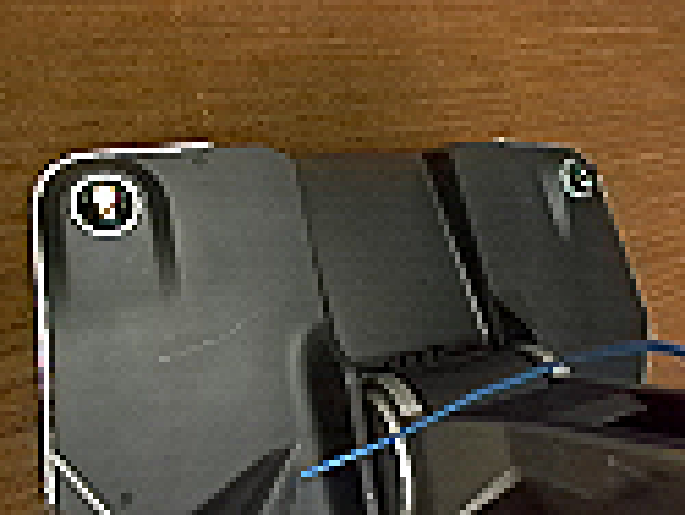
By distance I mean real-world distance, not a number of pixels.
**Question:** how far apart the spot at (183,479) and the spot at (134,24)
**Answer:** 0.536 meters

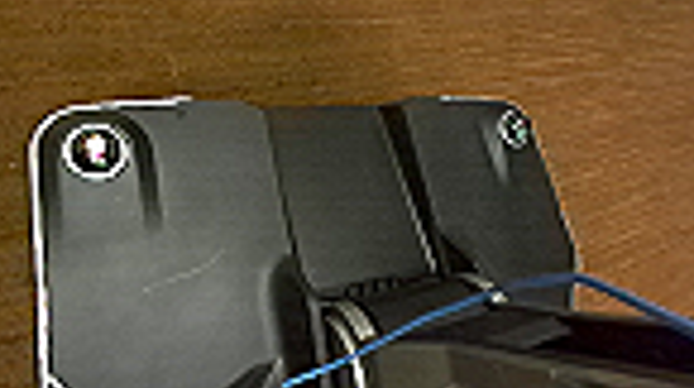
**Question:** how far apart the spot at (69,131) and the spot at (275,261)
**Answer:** 0.229 meters

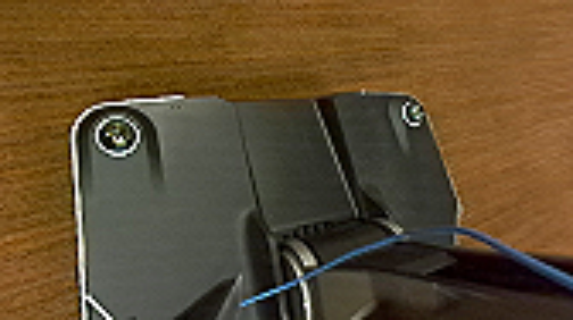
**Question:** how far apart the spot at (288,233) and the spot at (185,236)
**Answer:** 0.156 meters

